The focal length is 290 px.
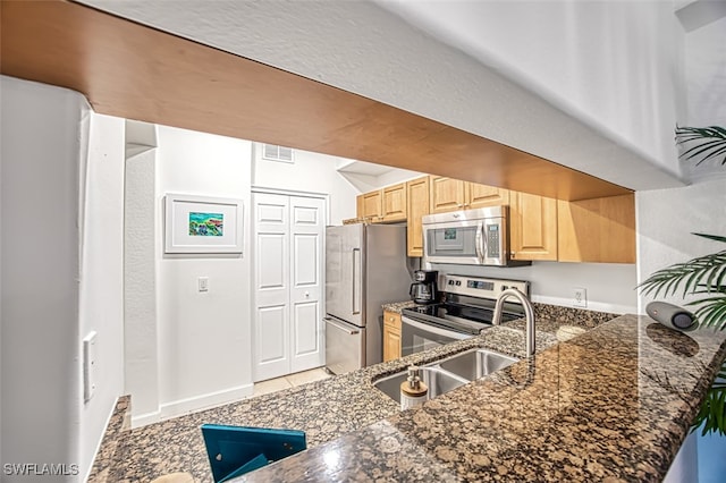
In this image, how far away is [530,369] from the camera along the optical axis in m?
0.82

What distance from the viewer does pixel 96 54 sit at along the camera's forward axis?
0.42 meters

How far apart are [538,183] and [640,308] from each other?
0.93 meters

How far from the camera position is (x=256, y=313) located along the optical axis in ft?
10.9

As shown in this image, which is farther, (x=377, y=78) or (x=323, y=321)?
(x=323, y=321)

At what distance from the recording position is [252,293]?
3.30 m

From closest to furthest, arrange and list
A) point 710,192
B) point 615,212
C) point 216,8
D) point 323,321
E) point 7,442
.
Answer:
1. point 216,8
2. point 7,442
3. point 710,192
4. point 615,212
5. point 323,321

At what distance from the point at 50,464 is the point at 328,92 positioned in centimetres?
81

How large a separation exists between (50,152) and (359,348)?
9.19 feet

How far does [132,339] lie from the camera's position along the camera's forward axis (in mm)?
2178

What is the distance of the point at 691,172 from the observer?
4.39ft

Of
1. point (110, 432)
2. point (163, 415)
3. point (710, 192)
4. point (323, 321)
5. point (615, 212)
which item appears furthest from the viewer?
point (323, 321)

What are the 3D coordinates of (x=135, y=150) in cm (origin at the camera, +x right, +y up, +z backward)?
(-165, 66, -210)

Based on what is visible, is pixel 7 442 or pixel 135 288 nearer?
pixel 7 442

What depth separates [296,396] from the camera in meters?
1.10

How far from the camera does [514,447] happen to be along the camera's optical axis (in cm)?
48

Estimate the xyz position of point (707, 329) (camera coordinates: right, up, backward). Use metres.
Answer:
(1.41, -0.36, -1.19)

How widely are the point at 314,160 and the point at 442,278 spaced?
6.97ft

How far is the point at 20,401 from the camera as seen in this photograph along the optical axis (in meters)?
0.47

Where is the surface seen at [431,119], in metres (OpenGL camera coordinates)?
(0.16, 0.29, -0.69)

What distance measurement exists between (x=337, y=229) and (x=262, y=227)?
884mm

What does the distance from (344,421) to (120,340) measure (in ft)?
3.06

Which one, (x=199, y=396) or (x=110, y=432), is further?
(x=199, y=396)
